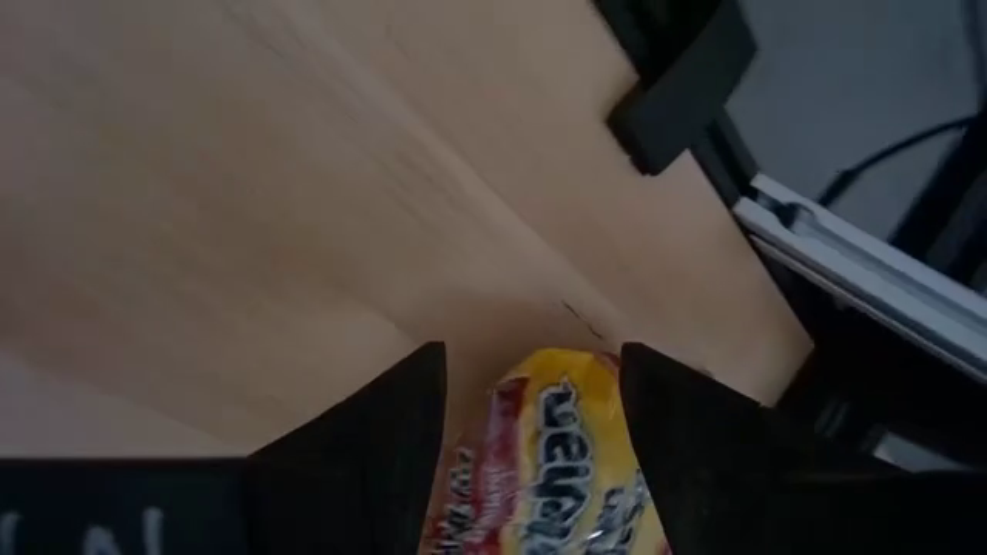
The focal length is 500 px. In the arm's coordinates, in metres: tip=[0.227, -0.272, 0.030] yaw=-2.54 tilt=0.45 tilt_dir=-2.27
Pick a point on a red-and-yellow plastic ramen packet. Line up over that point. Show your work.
Red-and-yellow plastic ramen packet: pixel (540, 494)
Spot straight below the gripper: (469, 315)
Offset right in the picture ≈ 0.000 m
Offset up in the picture ≈ -0.032 m
Picture right, in the arm's axes = (cos(yaw), sin(yaw)) = (cos(-2.54), sin(-2.54)) = (-0.824, -0.566)
Picture up, in the arm's axes = (-sin(yaw), cos(yaw)) = (0.566, -0.824)
Move = offset right × picture right + offset up × picture up = 0.000 × (-0.824, -0.566) + (-0.032) × (0.566, -0.824) = (-0.018, 0.026) m
Target = tip + move = (0.227, -0.272) + (-0.018, 0.026) = (0.209, -0.246) m
Length of the move = √((-0.018)² + 0.026²) = 0.032 m
Lined up before the move (within 0.02 m)? 0.032 ≥ 0.02, so no
